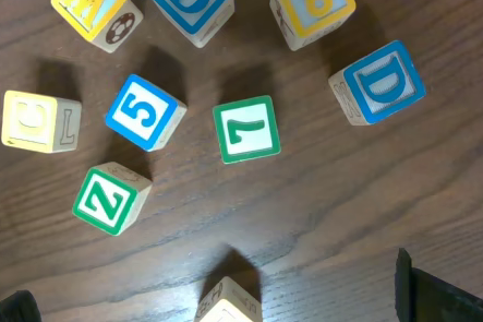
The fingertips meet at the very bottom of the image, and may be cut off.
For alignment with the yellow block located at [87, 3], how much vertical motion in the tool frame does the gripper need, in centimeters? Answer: 7.9 cm up
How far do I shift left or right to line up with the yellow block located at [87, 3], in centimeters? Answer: 6.2 cm to the left
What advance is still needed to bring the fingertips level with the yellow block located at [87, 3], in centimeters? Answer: 12.9 cm
